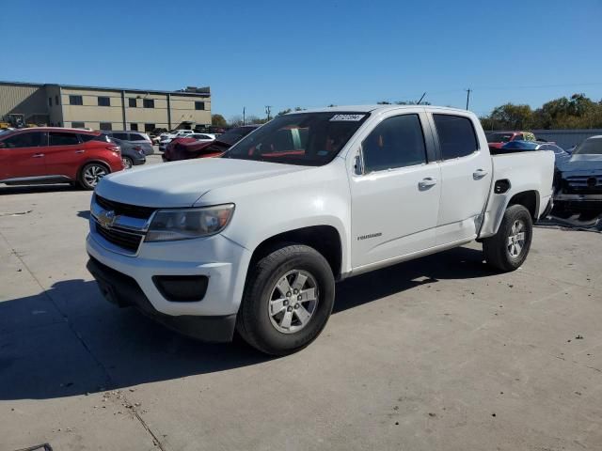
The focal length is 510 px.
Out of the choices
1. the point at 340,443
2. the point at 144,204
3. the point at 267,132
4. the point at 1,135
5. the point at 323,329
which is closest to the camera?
the point at 340,443

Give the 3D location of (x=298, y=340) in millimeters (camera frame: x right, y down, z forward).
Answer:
(-17, 854, 3752)

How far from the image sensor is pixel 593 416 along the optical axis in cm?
302

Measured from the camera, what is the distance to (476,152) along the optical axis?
523 cm

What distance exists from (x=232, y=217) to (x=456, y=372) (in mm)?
1891

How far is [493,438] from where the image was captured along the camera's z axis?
110 inches

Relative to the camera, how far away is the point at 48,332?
415cm

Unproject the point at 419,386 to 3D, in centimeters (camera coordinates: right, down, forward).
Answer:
(79, 107, 335)

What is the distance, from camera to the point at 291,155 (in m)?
4.43

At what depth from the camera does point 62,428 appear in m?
2.86

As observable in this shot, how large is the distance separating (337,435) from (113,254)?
6.37ft

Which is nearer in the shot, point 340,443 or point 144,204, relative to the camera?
point 340,443

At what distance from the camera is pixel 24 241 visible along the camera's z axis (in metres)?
7.18

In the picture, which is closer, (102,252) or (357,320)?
(102,252)

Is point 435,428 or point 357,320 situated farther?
point 357,320

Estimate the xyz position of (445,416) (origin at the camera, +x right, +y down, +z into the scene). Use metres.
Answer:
(0.86, 1.14, 3.00)

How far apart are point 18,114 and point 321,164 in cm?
8672

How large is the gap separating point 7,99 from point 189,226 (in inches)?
3449

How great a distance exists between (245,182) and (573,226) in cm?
760

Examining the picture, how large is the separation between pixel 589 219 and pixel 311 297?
751cm

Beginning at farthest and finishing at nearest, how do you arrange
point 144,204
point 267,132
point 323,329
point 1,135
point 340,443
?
point 1,135
point 267,132
point 323,329
point 144,204
point 340,443

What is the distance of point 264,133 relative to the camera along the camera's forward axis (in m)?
5.08

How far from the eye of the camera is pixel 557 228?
8852mm
